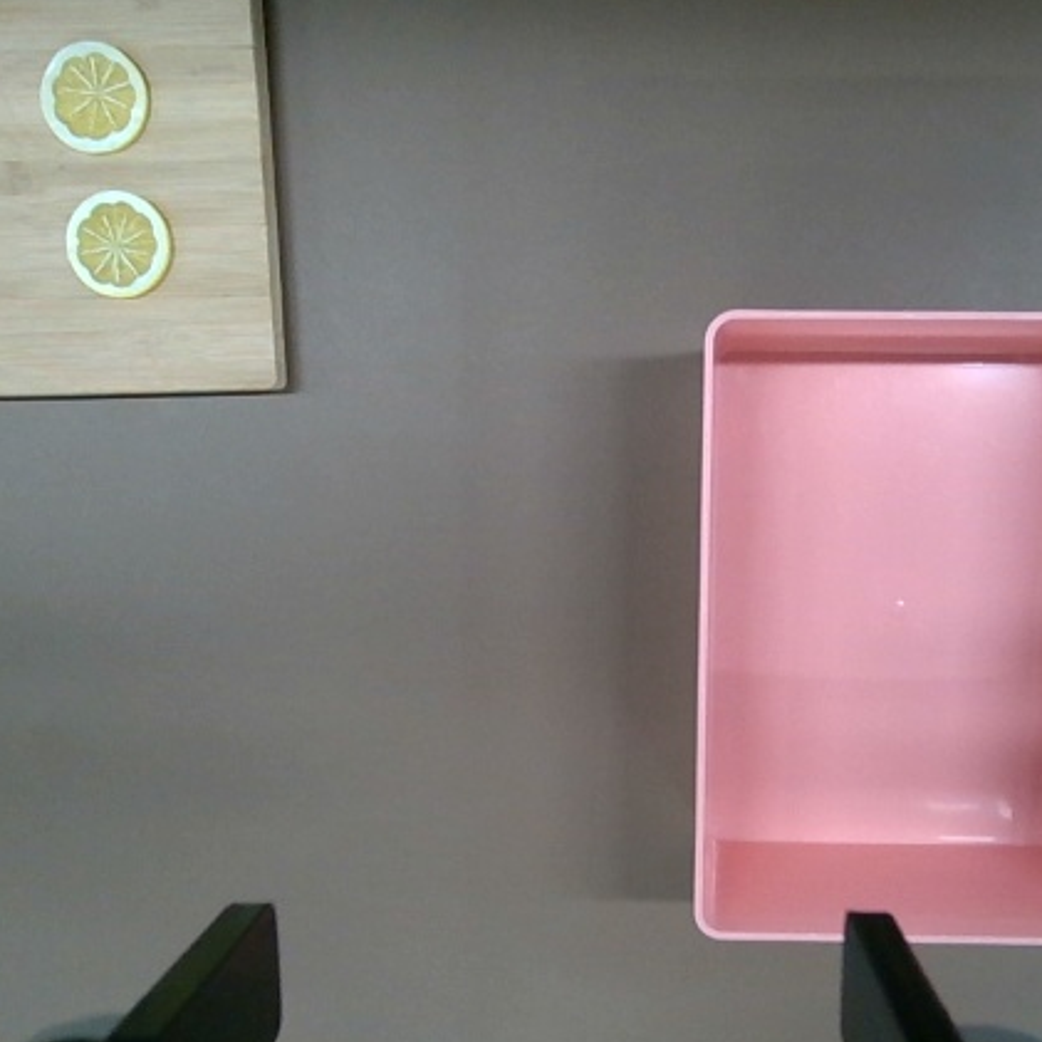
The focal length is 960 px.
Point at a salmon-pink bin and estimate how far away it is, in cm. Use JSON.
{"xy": [954, 501], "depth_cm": 56.7}
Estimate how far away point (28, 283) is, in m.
0.547
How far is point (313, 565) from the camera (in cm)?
58.2
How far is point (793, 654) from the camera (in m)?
0.584
